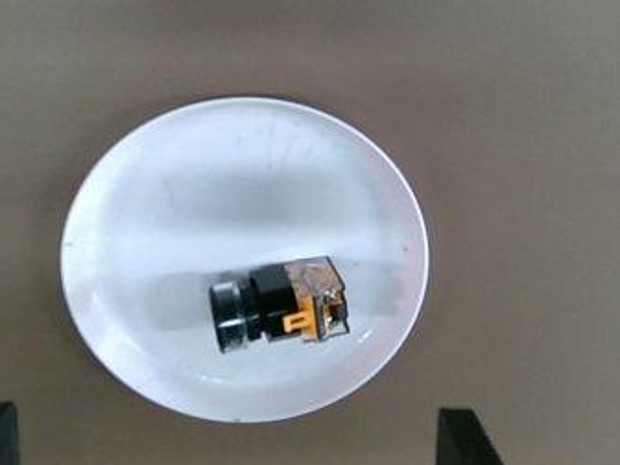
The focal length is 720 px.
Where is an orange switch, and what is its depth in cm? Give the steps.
Location: (281, 303)
Edge pixels: (213, 315), (344, 295)
Size in the image = √((344 - 213)² + (315 - 295)²) = 133 px
Actual size ≈ 6.6 cm
Depth = focal length × actual size / size in the image = 720 × 6.6 / 133 = 35.7 cm
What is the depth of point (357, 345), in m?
0.391
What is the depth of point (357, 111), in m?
0.356
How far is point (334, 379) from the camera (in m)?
0.394
